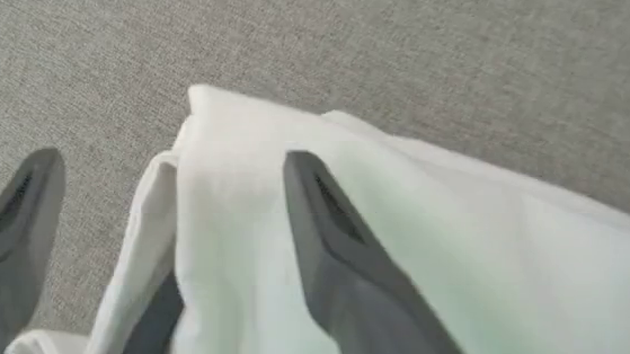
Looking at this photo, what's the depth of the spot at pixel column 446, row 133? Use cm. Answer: Approx. 17.6 centimeters
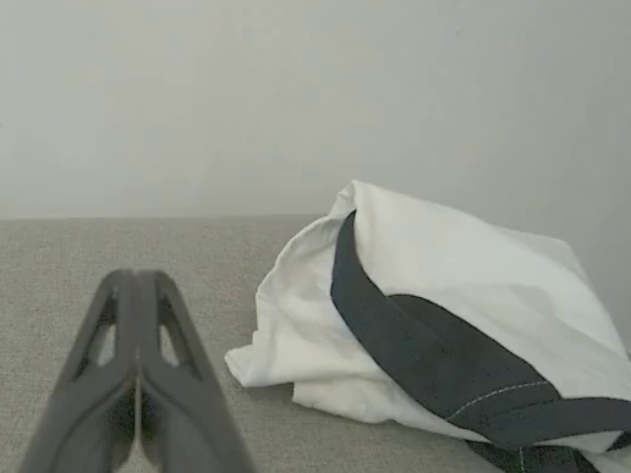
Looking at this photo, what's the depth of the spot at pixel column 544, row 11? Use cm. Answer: Approx. 64.9 centimeters
